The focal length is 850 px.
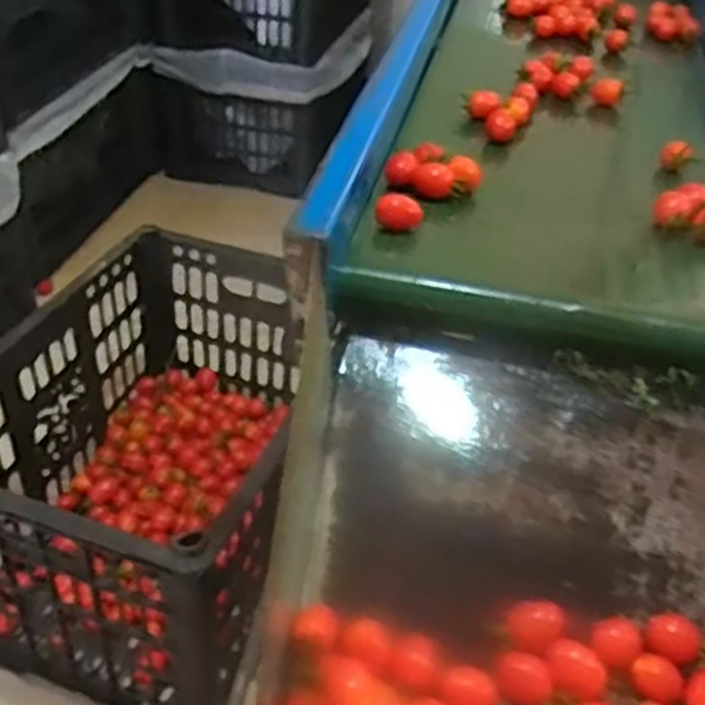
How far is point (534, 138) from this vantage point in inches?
31.64

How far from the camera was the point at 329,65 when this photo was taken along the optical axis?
5.540 feet

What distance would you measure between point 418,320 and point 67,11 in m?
1.15

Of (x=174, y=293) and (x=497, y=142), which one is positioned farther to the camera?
(x=174, y=293)

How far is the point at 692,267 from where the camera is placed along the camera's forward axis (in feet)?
2.02

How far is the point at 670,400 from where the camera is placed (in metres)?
0.56

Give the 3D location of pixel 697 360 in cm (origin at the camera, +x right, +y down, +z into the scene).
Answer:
(21.7, 0.5, 54.8)

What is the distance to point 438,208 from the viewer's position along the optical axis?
26.32 inches

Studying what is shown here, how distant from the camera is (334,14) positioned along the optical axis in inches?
66.98

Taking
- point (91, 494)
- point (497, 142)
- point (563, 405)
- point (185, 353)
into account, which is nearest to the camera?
point (563, 405)

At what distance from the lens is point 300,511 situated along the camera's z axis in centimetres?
46.4

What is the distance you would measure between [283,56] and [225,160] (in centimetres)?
27.8

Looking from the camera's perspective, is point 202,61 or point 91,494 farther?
point 202,61

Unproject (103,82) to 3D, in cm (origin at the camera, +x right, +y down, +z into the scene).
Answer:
(-46.2, -50.1, 156.9)

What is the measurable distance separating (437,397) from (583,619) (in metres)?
0.16

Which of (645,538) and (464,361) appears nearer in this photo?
(645,538)

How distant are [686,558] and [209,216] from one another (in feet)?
4.71

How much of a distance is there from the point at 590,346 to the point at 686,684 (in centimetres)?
20.6

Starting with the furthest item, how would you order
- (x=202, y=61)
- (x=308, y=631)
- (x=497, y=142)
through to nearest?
(x=202, y=61), (x=497, y=142), (x=308, y=631)

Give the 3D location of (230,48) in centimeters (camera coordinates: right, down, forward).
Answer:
(-23.8, -59.3, 166.0)

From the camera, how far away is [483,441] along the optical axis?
1.814 ft

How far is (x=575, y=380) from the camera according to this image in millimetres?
563

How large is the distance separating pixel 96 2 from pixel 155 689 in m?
1.20
